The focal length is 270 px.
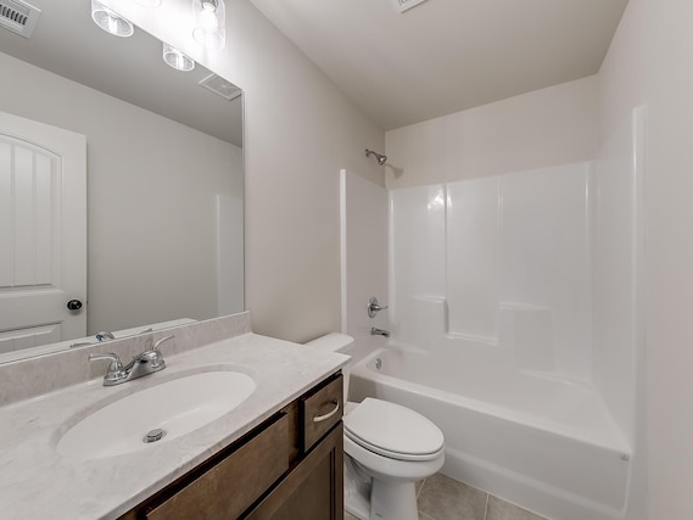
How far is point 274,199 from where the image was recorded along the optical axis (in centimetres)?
134

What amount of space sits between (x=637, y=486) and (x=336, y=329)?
1453 mm

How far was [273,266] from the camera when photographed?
1338 millimetres

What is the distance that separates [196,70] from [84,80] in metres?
0.39

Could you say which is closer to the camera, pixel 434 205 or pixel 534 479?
pixel 534 479

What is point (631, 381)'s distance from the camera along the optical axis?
116cm

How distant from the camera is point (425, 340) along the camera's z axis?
88.8 inches

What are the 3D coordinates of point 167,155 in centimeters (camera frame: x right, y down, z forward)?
(-65, -38, 96)

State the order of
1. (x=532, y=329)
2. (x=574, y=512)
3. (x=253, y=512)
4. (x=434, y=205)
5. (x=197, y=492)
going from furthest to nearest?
(x=434, y=205), (x=532, y=329), (x=574, y=512), (x=253, y=512), (x=197, y=492)

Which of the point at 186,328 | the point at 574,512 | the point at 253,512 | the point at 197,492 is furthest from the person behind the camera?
the point at 574,512

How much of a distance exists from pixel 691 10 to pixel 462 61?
0.97m

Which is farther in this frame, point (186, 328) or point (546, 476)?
point (546, 476)

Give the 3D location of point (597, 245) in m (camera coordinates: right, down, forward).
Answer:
(1.50, -0.09, 1.69)

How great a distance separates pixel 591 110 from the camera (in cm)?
178

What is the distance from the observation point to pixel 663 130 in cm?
99

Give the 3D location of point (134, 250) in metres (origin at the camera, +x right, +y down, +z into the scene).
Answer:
(-0.70, -0.03, 0.87)

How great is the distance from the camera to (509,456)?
1340 millimetres

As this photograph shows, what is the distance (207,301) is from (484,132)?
2.21m

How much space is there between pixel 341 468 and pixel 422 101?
2.24m

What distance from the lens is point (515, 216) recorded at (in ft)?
6.49

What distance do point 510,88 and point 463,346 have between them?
186cm

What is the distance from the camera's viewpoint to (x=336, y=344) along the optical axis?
1502 millimetres

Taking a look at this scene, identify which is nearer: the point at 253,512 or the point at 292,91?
the point at 253,512
